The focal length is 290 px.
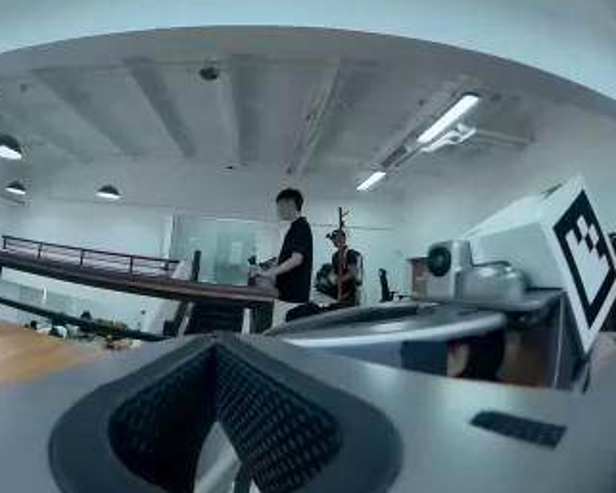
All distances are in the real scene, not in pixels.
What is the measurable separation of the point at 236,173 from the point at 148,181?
207.4 centimetres

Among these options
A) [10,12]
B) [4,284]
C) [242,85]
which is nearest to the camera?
[10,12]

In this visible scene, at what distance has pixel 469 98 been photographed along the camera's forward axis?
2893 millimetres

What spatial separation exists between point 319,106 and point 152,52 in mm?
3098

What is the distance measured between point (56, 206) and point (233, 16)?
667.3 centimetres

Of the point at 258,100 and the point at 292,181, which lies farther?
the point at 292,181

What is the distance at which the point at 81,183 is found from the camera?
5132 mm

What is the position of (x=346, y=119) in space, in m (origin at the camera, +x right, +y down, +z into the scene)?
(0.698, -2.014, 4.538)

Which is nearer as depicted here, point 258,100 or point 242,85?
point 242,85

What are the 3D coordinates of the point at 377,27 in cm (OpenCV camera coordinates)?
(38.0, -96.8, 114.2)

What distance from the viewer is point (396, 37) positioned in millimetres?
1169

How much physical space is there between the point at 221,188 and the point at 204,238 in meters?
1.249

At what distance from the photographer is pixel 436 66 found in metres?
1.371

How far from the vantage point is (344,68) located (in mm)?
3030

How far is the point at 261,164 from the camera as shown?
642.7 centimetres

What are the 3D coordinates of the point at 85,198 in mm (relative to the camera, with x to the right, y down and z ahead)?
(-4978, -969, 5185)

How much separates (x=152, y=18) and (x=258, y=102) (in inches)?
129.39

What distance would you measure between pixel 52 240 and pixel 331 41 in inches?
279.04

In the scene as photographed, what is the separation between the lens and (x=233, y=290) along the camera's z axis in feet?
3.325

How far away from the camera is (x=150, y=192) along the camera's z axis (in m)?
5.723

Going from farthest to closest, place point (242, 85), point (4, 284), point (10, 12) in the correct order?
point (4, 284) > point (242, 85) > point (10, 12)

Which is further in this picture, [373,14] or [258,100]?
[258,100]

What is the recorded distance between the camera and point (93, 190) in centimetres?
524.9
